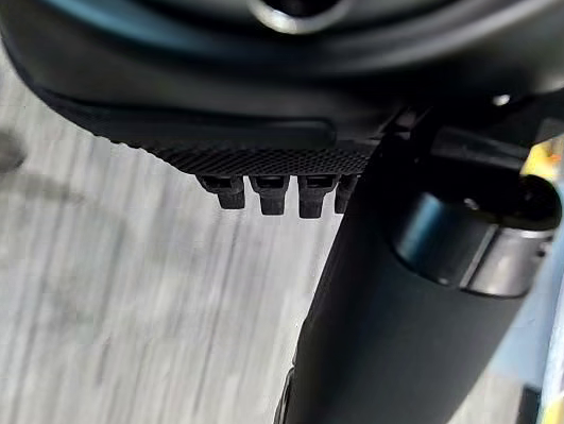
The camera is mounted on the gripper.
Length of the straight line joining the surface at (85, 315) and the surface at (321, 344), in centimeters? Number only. 63.0
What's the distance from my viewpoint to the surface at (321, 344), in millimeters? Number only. 65
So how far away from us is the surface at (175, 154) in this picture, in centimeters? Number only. 9.1
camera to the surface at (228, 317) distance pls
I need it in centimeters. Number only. 75.9
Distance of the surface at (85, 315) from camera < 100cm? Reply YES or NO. YES.
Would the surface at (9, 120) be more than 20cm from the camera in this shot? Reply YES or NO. YES.
